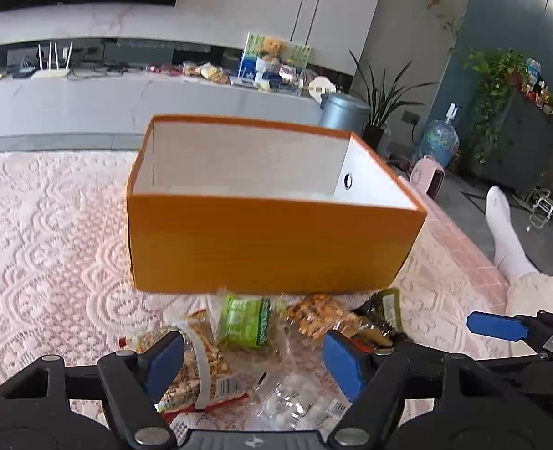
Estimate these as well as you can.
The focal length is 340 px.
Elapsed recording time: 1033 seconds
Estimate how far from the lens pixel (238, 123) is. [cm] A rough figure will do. 44 centimetres
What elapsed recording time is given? The elapsed recording time is 1033 seconds.
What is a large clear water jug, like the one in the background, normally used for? Holding drinking water
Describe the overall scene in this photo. An open orange box with a white interior sits on a pale patterned cover, with several packaged items lying in front of it. Black gripper parts with blue tips reach in from the bottom and right edges. Behind are a long light-coloured cabinet with assorted items on top, some green plants and a large clear water bottle.
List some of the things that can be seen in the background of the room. Plants, a white router, a teddy bear, a cabinet
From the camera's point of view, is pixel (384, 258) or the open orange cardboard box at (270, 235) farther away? pixel (384, 258)
